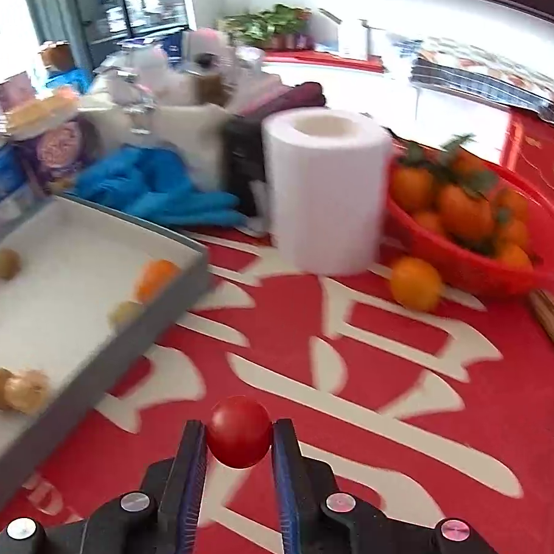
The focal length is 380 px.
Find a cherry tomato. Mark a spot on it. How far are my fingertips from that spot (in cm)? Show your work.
Where the fingertips would meet: at (242, 437), depth ≈ 12.9 cm
Cherry tomato: at (238, 439), depth ≈ 10.9 cm
Forward = object depth - fingertip depth = 10.9 - 12.9 = -2.0 cm
Right of the fingertips ≈ -0.1 cm
Down from the fingertips ≈ -0.5 cm
Straight-line distance = √(forward² + right² + down²) = √((-2.0)² + (-0.1)² + (-0.5)²) = 2.1 cm
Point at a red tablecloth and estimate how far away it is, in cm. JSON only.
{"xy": [509, 405], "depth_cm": 18.0}
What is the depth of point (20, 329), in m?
0.261
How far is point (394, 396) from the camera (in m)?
0.197
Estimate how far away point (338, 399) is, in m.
0.201
